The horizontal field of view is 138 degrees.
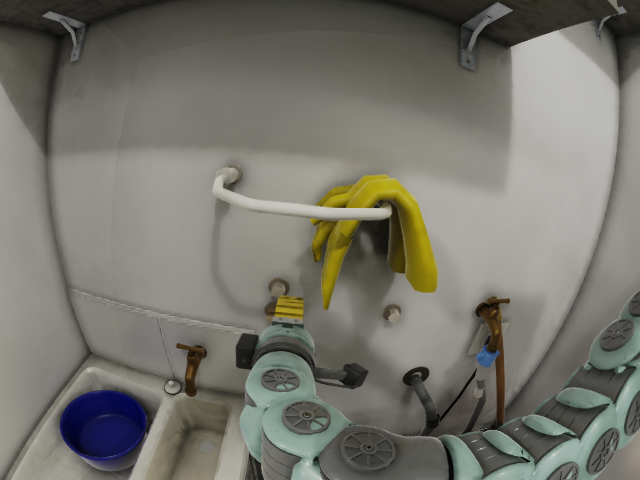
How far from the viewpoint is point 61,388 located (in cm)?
33.2

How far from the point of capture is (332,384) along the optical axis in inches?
10.05

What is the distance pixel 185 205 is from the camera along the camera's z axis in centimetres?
36.0

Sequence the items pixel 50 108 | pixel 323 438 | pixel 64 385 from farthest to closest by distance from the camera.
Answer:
pixel 64 385 → pixel 50 108 → pixel 323 438

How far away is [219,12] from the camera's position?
0.860 feet

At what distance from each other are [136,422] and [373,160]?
2.446ft

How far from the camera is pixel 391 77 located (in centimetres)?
30.6

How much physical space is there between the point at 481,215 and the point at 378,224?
0.179 metres

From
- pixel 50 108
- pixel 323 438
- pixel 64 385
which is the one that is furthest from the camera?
pixel 64 385

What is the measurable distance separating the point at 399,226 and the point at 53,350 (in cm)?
73.1

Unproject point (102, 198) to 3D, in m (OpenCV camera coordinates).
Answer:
(-0.375, -0.072, 0.348)

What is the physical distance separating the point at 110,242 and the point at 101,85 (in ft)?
0.910

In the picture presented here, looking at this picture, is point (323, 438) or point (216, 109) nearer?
point (323, 438)

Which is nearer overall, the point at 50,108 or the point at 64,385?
the point at 50,108

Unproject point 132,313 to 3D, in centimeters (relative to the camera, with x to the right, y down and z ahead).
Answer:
(-36.9, 14.5, 42.0)

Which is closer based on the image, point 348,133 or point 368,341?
point 348,133

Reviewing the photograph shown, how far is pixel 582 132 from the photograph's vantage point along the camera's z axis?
31.9 cm

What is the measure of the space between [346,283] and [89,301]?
0.543 m

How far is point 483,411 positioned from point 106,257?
1049 mm

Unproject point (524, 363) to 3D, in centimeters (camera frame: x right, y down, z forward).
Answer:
(56.1, 33.9, 52.3)

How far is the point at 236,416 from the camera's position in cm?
43.9

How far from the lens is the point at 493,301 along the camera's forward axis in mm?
389

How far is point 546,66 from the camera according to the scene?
281 mm
